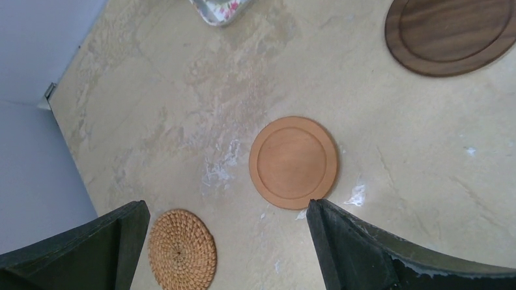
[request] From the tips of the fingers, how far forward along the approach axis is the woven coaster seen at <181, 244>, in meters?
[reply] 0.071
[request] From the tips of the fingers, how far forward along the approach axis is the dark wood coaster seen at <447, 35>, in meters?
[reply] 0.131
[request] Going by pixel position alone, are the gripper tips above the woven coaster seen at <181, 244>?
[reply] yes
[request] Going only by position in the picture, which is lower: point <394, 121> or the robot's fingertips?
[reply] the robot's fingertips
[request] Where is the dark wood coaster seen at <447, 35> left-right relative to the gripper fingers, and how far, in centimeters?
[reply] 16.4 right
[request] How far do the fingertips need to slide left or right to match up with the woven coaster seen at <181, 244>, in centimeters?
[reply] 6.8 left
